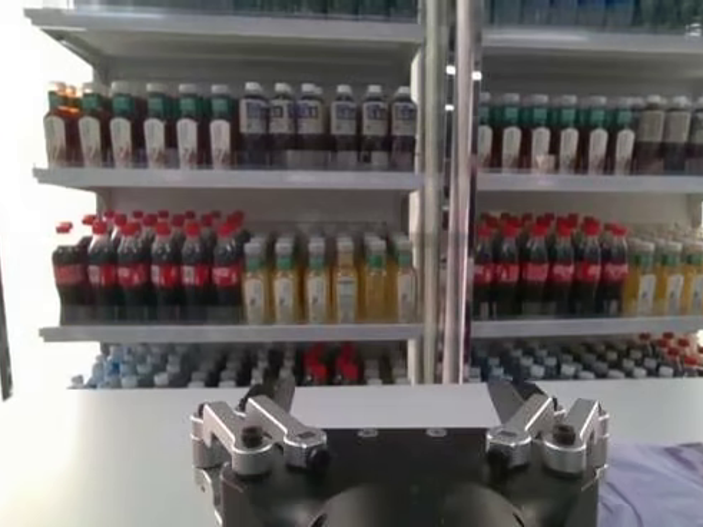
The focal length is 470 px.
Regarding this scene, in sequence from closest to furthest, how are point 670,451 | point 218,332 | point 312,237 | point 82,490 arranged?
point 82,490
point 670,451
point 218,332
point 312,237

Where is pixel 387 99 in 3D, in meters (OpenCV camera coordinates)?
(0.088, -0.397, 1.152)

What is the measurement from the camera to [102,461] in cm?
44.4

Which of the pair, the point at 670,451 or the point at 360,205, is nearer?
the point at 670,451

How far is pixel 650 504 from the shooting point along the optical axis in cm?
38.1

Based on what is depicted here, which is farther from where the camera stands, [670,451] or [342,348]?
[342,348]

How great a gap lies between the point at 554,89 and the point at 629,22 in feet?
0.968

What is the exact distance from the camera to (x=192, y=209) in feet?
4.721

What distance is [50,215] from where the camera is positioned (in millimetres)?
1616

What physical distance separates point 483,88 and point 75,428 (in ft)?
4.381

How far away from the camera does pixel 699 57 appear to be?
1.204 m

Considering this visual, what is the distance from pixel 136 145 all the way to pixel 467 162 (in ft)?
2.487

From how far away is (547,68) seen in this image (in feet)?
4.378

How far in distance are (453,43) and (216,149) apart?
575 mm

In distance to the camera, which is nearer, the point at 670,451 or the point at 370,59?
the point at 670,451

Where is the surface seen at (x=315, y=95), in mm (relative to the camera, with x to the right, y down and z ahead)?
(-84, -395, 1120)

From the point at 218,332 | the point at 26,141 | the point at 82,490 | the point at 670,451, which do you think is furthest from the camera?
the point at 26,141

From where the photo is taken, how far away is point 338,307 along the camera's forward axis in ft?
3.754

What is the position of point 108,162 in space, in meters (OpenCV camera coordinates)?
(-0.566, -0.234, 1.112)

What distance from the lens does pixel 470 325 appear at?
105.7cm

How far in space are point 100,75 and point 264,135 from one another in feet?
2.193

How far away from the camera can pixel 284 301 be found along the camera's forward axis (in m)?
1.132

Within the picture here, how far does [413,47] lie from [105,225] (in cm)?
87.8
